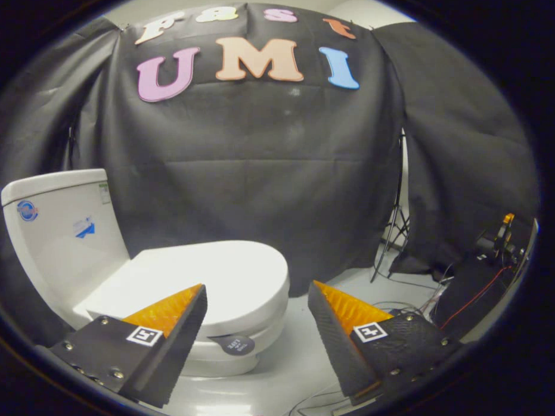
**closer one? the spot at pixel <241, 137> / the tripod located at <397, 217>
A: the tripod located at <397, 217>
B: the spot at pixel <241, 137>**
B

**Estimate the camera's range to the spot at pixel <103, 143>.
A: 651mm
B: 299mm
C: 1418mm
D: 137mm**
A

**How far away does the spot at pixel <161, 230> sit from the point where this was shot?
A: 820mm
B: 1527mm**
A

**Depth to the spot at pixel <199, 220>, please.
A: 843mm
B: 192mm
C: 1766mm
D: 403mm**
A

**If you stretched a string from the spot at pixel <217, 202> straight to the tripod located at <397, 217>, how long would it be?
A: 2085mm
B: 1021mm**
B

